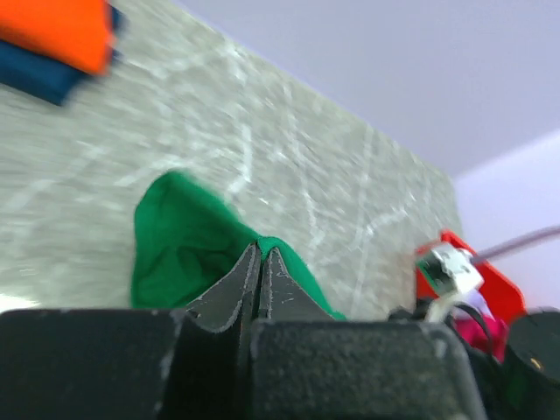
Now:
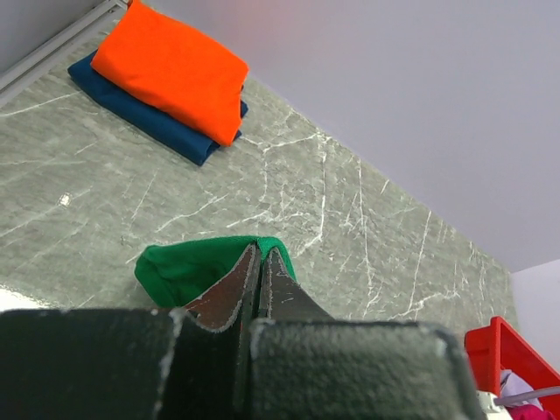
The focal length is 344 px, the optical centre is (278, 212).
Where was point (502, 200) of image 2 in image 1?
[444, 105]
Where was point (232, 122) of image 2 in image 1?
[96, 37]
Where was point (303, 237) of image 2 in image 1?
[227, 181]
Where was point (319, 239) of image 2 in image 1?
[248, 180]
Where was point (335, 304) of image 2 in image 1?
hidden
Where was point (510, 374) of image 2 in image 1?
hidden
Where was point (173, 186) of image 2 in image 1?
[25, 142]
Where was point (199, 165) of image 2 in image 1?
[60, 105]
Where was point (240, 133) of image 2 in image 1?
[119, 55]
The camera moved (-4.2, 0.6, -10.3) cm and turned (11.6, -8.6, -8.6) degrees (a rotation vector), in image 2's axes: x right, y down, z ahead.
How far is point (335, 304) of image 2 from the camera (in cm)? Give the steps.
Same point in image 1: hidden, so can't triangulate
Depth ≈ 55.4 cm
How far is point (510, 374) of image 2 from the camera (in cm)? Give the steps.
Same point in image 1: hidden, so can't triangulate
Depth ≈ 61.2 cm
